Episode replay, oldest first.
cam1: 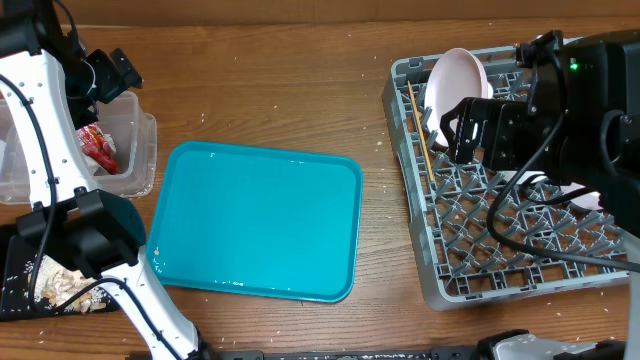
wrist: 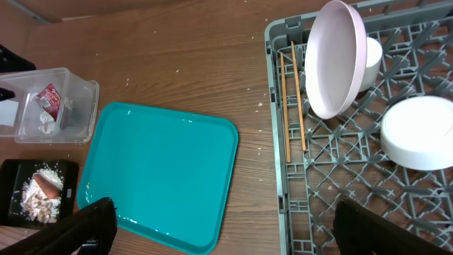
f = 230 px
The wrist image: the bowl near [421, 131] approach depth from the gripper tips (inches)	9
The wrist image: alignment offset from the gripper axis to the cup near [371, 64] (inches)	right: 9 and up: 0
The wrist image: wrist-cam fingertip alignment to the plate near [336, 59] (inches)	right: 7 and up: 1
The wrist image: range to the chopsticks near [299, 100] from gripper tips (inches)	17
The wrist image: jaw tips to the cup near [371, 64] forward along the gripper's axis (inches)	12
